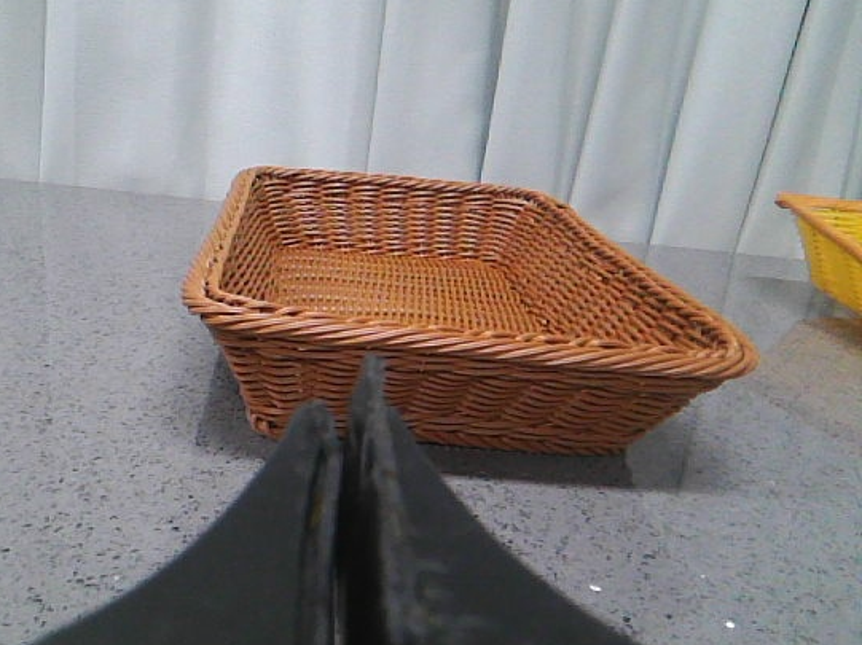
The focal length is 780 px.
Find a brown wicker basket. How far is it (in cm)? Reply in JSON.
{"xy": [480, 359], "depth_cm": 30.0}
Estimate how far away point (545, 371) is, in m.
0.31
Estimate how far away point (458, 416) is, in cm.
33.4
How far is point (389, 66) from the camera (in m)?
0.75
